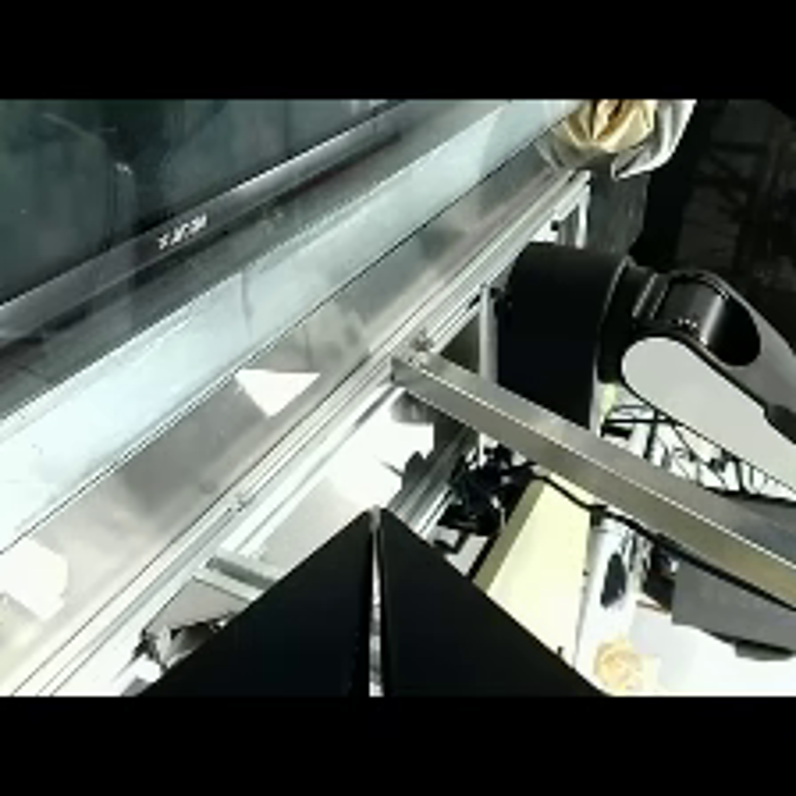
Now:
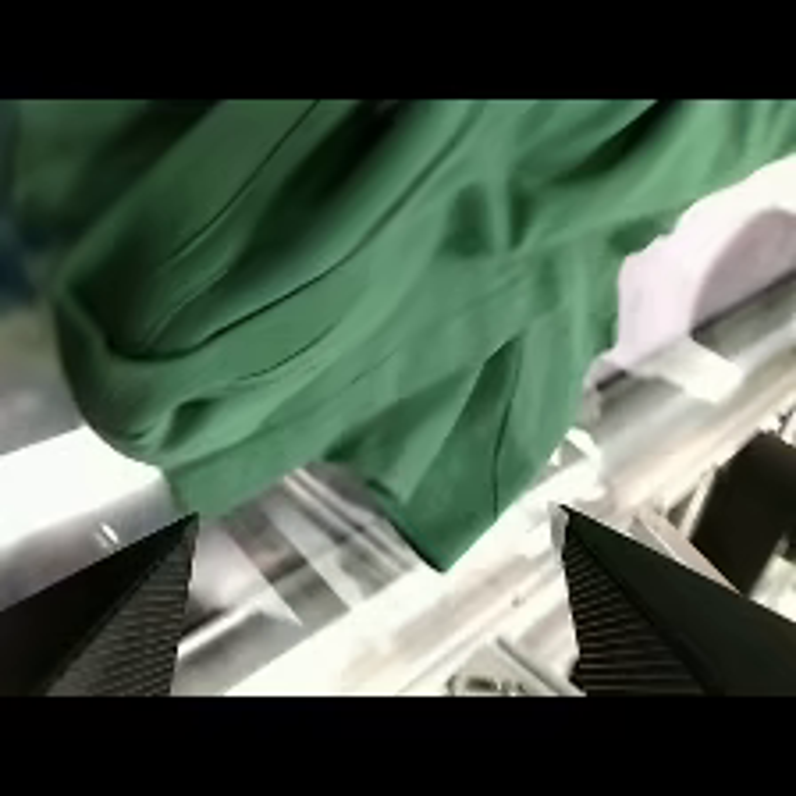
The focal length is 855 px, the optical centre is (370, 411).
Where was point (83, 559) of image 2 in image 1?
out of view
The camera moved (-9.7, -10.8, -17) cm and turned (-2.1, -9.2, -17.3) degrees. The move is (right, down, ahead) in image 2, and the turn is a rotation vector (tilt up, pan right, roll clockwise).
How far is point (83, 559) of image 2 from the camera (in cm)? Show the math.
In image 1: out of view, so can't triangulate
Estimated depth ≈ 26.2 cm
